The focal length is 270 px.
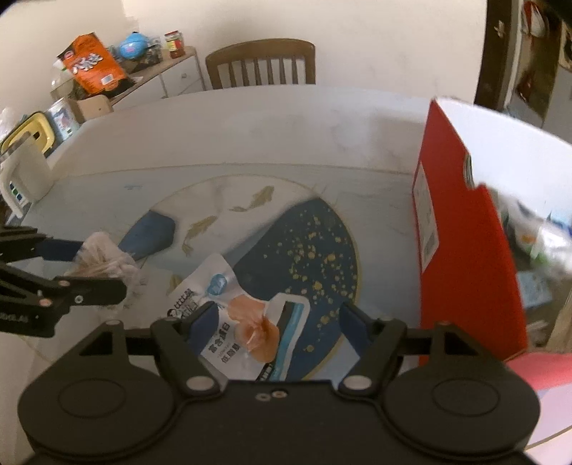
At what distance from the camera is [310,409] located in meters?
0.050

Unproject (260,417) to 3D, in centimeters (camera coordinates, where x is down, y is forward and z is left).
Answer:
(3.5, 4.6, 0.6)

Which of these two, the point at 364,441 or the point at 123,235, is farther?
the point at 123,235

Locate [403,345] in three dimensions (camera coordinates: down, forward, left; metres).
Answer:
(0.034, 0.082, -0.040)

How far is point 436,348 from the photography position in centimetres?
7.1

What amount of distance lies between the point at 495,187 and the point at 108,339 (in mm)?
302

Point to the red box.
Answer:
(465, 250)

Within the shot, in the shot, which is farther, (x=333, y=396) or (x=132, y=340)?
(x=132, y=340)

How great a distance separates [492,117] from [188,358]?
24.8 centimetres

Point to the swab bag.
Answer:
[104,261]

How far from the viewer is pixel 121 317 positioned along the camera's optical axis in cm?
17.1

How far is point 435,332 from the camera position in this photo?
3.22 inches

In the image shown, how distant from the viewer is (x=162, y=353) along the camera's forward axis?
6.9cm

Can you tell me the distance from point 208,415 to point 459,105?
231mm

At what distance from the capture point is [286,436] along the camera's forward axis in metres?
0.041

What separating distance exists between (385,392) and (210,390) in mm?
41

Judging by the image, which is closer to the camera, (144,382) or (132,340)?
(144,382)

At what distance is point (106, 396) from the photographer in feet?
0.141

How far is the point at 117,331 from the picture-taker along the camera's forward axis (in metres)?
0.075
